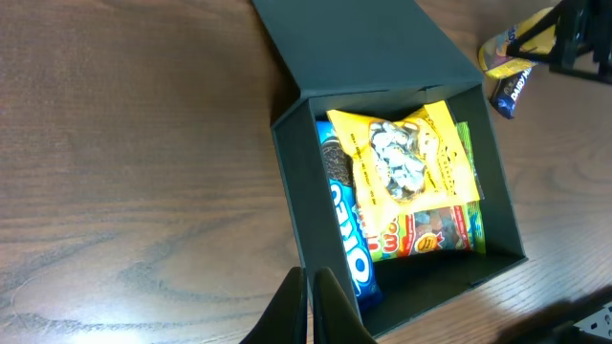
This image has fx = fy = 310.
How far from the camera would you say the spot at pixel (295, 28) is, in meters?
0.264 m
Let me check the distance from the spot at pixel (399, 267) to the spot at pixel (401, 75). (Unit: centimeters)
18.8 cm
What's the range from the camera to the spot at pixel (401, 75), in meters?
0.265 m
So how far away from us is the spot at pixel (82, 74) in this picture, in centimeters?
23.7 cm
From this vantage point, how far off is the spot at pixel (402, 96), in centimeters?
27.9 cm
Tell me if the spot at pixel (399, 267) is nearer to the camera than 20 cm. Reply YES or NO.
NO
